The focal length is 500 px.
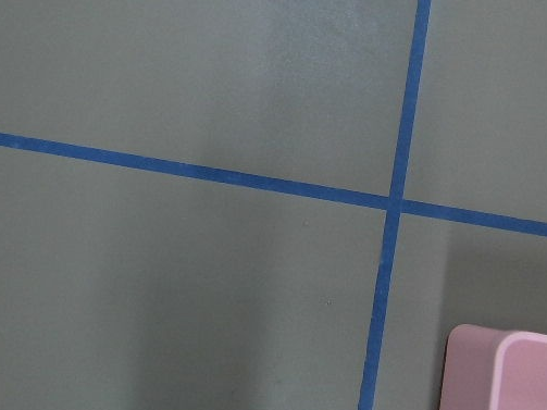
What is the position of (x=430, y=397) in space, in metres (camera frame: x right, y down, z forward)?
(0.109, 0.135, 0.357)

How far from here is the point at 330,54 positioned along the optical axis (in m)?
0.381

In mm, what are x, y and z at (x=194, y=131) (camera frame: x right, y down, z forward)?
(-60, -56, 378)

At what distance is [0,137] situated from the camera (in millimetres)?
379

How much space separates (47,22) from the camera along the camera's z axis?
38.8 cm

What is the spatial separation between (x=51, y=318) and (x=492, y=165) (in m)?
0.341

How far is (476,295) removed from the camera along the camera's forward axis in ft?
1.192

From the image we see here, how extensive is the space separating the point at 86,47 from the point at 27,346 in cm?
22.8

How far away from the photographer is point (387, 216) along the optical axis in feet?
1.212

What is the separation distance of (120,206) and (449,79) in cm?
26.5

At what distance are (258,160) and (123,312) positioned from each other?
0.148m

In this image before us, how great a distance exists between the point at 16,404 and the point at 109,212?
0.150 meters

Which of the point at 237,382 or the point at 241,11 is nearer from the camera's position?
the point at 237,382

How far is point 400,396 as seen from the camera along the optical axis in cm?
35.8

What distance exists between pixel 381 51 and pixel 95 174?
0.773 feet

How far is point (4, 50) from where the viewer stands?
386 millimetres

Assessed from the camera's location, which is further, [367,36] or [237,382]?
[367,36]

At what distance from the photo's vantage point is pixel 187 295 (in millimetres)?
366

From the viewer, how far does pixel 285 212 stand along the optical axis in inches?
14.59

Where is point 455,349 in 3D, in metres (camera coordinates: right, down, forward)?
(0.121, 0.096, 0.339)
